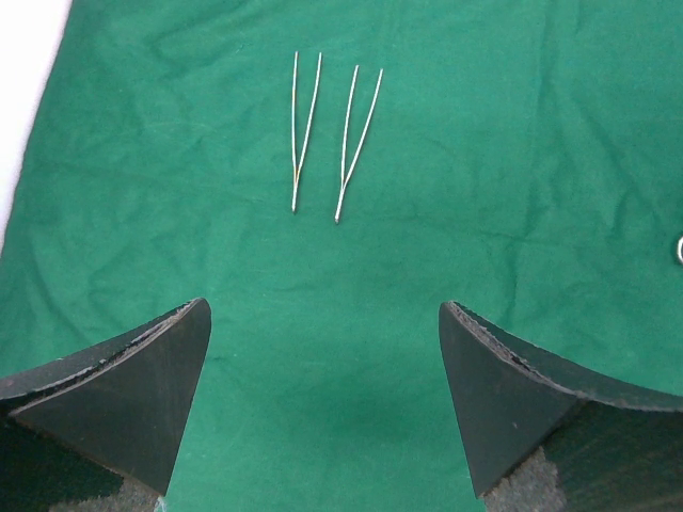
Looking at this photo, what's the depth of the surface at x=366, y=264 (metres)? Roughly is fine. 0.33 meters
What depth does the camera see the surface at x=544, y=184 at (metres)? Roughly is fine. 0.33 meters
Report the depth value at the surface at x=402, y=154. I need it in metres. Roughly is fine. 0.34 meters
Which is nearer to the camera, would you say: the surface at x=565, y=142 or the surface at x=534, y=444? The surface at x=534, y=444
Is it the surface at x=112, y=41 or the surface at x=334, y=449 that's closer to the camera? The surface at x=334, y=449
